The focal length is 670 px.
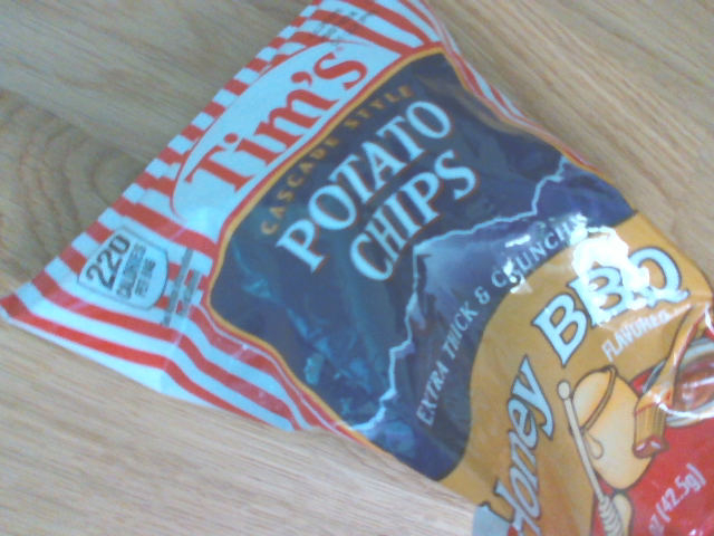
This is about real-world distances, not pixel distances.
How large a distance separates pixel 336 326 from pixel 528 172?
57 millimetres

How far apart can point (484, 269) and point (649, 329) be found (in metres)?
0.042

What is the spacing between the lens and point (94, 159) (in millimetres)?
173

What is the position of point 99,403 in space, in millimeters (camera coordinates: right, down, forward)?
(-67, 37, 176)

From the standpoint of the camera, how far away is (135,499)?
0.181m

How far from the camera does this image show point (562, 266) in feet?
0.519

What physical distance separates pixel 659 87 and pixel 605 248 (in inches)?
4.39

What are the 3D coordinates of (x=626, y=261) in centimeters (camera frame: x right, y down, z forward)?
(6.2, 0.0, 15.8)

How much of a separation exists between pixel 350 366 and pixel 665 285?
7.5 cm

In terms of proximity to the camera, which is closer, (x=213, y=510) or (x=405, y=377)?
(x=405, y=377)

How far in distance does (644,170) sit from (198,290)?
0.162m

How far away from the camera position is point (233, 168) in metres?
0.163

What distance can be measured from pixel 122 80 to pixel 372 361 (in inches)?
3.80

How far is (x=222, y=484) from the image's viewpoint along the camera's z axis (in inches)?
7.46

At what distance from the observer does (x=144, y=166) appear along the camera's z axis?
0.178 metres

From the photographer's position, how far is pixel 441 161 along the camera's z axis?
0.515 feet

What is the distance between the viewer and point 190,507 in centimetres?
18.7

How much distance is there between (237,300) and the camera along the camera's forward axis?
0.527 ft

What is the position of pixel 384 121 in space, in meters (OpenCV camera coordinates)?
(0.006, -0.033, 0.159)
